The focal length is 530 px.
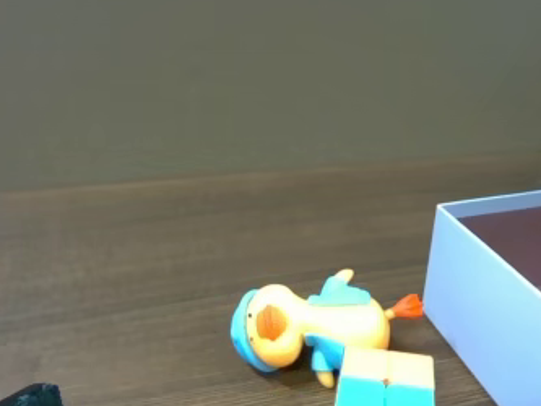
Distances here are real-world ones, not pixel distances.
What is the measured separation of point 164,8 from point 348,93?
0.720 ft

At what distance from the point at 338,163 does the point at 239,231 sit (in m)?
0.199

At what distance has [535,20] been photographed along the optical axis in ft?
2.017

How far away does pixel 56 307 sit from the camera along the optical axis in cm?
41.3

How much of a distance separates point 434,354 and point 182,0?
0.416 m

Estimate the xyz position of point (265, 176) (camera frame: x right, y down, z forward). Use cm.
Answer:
(-0.4, -3.1, 62.8)

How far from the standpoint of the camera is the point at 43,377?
347 mm

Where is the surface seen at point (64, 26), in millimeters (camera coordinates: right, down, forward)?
(-200, -172, 542)

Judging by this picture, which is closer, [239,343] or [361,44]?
[239,343]

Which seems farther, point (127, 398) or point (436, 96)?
point (436, 96)

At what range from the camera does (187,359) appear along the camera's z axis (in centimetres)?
35.6

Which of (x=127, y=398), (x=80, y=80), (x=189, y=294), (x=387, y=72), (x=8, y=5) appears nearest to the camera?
(x=127, y=398)

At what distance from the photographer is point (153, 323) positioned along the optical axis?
1.283 feet

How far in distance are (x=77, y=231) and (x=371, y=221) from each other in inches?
11.21

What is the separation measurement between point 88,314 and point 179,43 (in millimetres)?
300

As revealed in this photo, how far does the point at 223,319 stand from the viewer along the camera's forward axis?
0.394 meters

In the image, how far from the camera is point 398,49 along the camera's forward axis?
605mm

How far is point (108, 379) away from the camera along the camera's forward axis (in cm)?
34.4

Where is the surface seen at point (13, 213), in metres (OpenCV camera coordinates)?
(-0.256, 0.011, 0.554)

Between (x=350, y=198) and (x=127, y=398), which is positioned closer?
(x=127, y=398)

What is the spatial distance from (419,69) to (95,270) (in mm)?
422

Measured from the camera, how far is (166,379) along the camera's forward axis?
0.342 m

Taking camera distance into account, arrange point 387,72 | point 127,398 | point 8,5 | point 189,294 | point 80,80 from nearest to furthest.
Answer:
point 127,398
point 189,294
point 8,5
point 80,80
point 387,72
